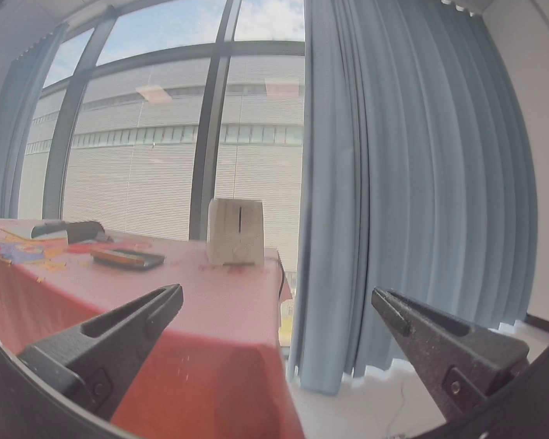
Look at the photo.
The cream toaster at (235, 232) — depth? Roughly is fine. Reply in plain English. Around 48 centimeters.
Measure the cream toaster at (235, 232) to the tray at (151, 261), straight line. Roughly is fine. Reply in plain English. Straight line: 20 centimeters.
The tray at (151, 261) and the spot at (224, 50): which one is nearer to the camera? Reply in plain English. I'd say the tray at (151, 261).
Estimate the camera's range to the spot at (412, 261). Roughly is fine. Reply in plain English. Estimated at 93 centimeters.
